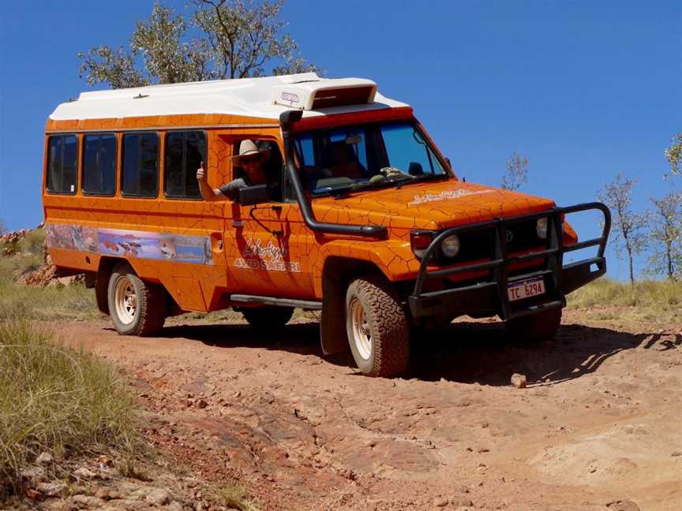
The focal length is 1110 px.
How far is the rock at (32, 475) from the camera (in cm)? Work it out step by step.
Opposite edges: (21, 474), (47, 474)
Physical size ≈ 14.5 cm
Apparent size = 47 − 21 = 26 px
Depth = focal length × physical size ÷ apparent size = 1110 × 14.5 ÷ 26 = 619.0 cm
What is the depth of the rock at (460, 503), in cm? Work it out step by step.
Opposite edges: (451, 504), (472, 501)
Physical size ≈ 13.1 cm
Apparent size = √((472 − 451)² + (504 − 501)²) = 21 px
Depth = focal length × physical size ÷ apparent size = 1110 × 13.1 ÷ 21 = 692.4 cm
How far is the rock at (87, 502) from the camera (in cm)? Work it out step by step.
Opposite edges: (71, 501), (103, 501)
Physical size ≈ 17.3 cm
Apparent size = 103 − 71 = 32 px
Depth = focal length × physical size ÷ apparent size = 1110 × 17.3 ÷ 32 = 600.1 cm
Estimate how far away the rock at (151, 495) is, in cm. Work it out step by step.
Opposite edges: (138, 497), (171, 497)
Physical size ≈ 18.9 cm
Apparent size = 171 − 138 = 33 px
Depth = focal length × physical size ÷ apparent size = 1110 × 18.9 ÷ 33 = 635.7 cm
